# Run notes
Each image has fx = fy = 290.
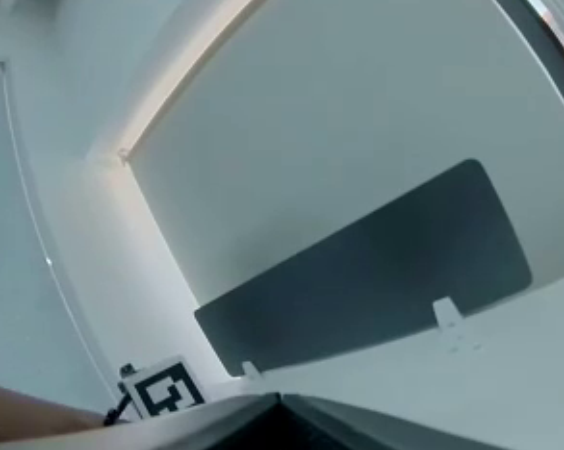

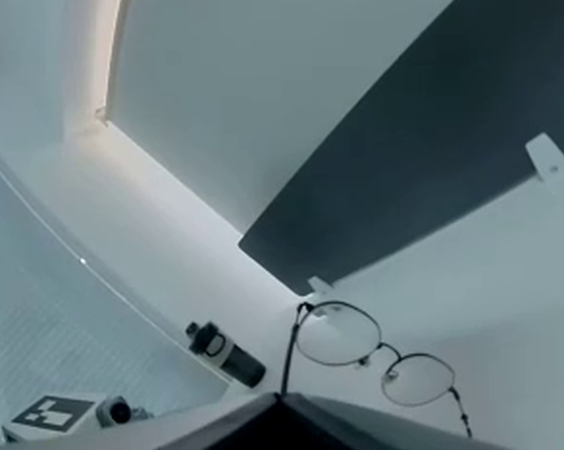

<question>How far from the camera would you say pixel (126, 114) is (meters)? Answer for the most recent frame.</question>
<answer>0.937m.</answer>
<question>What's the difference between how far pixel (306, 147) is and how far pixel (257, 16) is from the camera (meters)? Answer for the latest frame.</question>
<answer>0.153m.</answer>
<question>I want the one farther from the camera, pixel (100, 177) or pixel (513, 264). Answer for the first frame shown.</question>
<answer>Pixel (100, 177).</answer>
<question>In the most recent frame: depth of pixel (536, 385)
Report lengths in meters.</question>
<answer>0.171m.</answer>
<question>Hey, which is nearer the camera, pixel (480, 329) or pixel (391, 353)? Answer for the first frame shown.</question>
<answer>Pixel (480, 329).</answer>
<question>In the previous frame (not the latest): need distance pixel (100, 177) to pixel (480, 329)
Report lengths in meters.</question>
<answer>1.285m.</answer>
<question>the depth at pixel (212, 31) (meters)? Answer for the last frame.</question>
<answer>0.632m.</answer>
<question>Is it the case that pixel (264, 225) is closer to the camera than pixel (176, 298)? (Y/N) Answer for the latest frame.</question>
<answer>Y.</answer>
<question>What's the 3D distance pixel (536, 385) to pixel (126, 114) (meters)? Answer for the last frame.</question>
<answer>1.202m.</answer>
